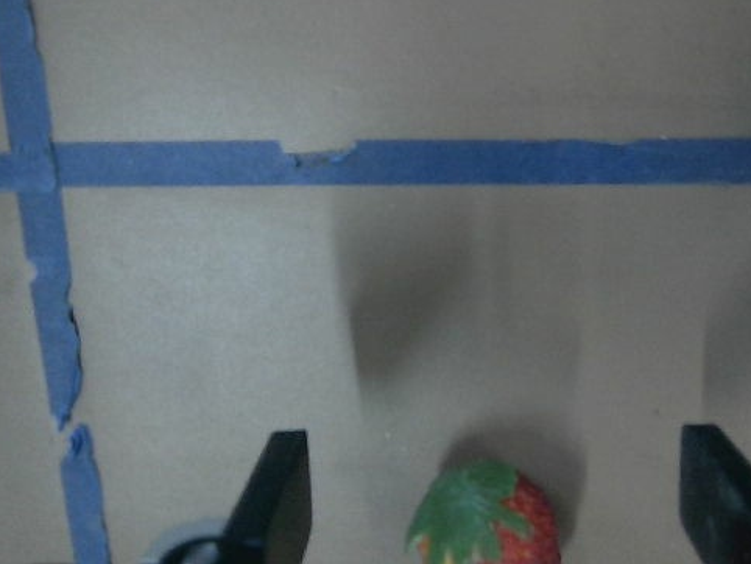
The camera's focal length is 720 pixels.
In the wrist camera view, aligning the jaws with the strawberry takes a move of 0.00 m to the left and 0.01 m down.
